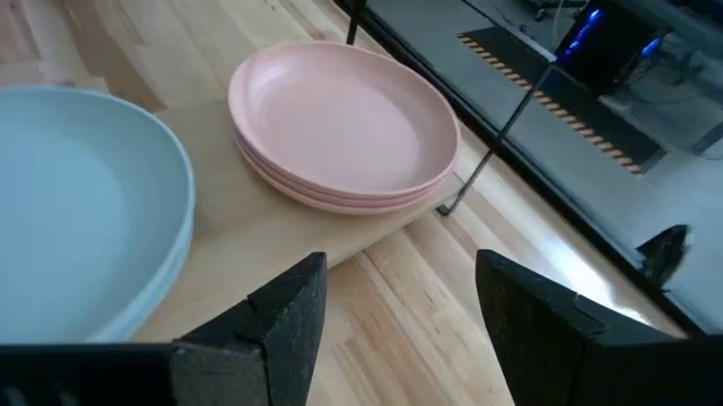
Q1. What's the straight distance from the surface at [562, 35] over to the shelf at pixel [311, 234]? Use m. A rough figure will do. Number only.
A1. 3.77

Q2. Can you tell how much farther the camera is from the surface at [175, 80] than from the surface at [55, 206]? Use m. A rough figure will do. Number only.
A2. 0.18

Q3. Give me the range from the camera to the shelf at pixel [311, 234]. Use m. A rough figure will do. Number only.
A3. 0.28

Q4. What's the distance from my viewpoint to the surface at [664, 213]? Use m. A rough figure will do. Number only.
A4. 2.03

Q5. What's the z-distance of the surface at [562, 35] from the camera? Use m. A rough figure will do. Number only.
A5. 3.25

